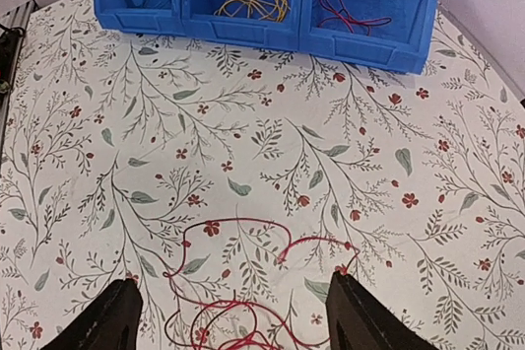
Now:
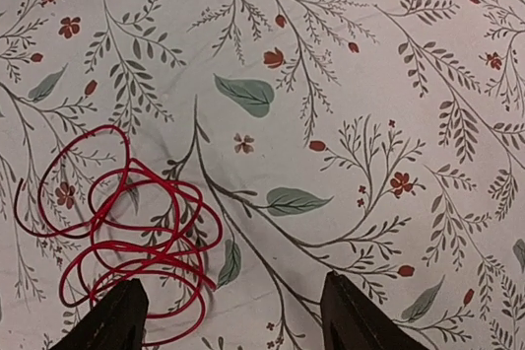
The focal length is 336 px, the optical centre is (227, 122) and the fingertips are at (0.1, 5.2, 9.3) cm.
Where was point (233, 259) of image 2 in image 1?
out of view
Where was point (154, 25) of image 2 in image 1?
[269, 239]
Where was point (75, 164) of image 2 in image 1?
[211, 318]
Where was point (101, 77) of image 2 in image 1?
[234, 268]
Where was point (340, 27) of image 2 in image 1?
[383, 250]
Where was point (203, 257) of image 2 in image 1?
out of view
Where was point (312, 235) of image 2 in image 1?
out of view
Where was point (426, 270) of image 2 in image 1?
out of view
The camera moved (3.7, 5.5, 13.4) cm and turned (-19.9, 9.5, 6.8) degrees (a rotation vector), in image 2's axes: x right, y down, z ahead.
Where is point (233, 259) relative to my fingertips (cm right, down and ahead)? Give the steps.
Same point in image 1: out of view, so can't triangulate
Depth by eye ≈ 15.7 cm
Right of the camera ≈ 0.3 cm
Down from the camera ≈ 6.8 cm
From the fingertips = (right, down, depth) − fingertips = (0.3, 6.8, 15.7) − (0.1, 5.2, 9.3) = (0.2, 1.6, 6.4) cm
Between the fingers? no
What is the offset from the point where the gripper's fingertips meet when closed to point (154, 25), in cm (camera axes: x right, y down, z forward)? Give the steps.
Same point in image 1: (269, 239)
Lens distortion: too large to triangulate
Depth by eye ≈ 18.9 cm
Right of the camera ≈ -4.3 cm
Down from the camera ≈ -5.7 cm
From the fingertips = (right, down, depth) − fingertips = (-4.3, -5.7, 18.9) − (0.1, 5.2, 9.3) = (-4.4, -10.9, 9.6) cm
Between the fingers? no
